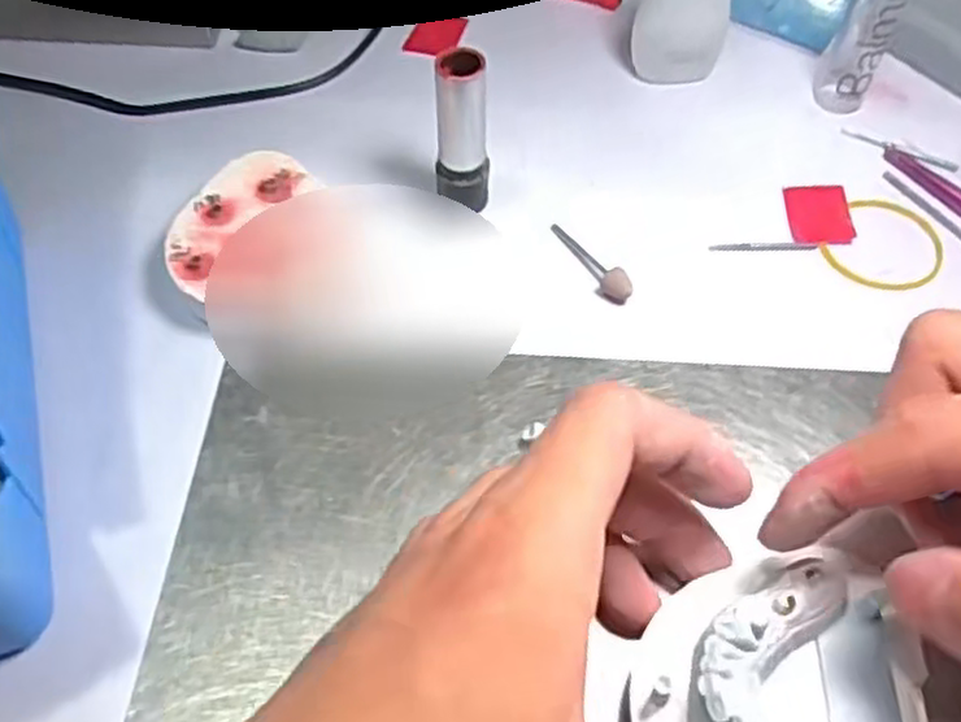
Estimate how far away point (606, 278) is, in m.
0.285
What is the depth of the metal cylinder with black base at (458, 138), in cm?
28.5
